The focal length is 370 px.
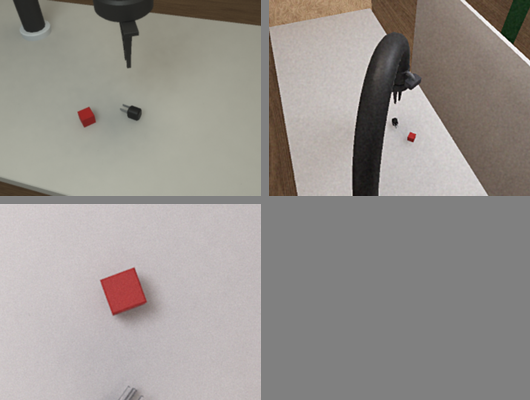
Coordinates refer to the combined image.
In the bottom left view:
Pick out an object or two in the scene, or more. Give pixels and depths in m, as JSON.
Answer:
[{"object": "block", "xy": [123, 291], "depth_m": 0.274}]

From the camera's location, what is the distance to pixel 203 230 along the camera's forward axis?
0.31m

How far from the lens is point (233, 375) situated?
0.30 m

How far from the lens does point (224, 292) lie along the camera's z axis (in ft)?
1.00

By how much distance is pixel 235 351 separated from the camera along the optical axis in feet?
0.99

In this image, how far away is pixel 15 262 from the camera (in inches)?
11.78

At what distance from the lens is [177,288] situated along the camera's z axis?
0.996ft

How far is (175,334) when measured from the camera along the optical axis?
30.0 centimetres

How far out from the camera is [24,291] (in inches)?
11.72
